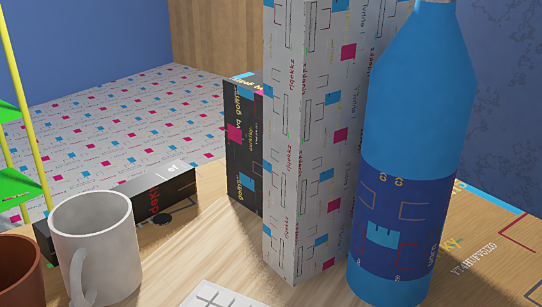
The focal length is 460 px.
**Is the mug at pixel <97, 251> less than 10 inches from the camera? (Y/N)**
N

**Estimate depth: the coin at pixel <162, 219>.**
23.2 inches

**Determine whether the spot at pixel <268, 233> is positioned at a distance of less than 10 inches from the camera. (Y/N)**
N

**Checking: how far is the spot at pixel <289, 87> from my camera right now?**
15.5 inches

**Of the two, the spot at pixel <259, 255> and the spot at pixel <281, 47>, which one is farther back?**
The spot at pixel <259, 255>

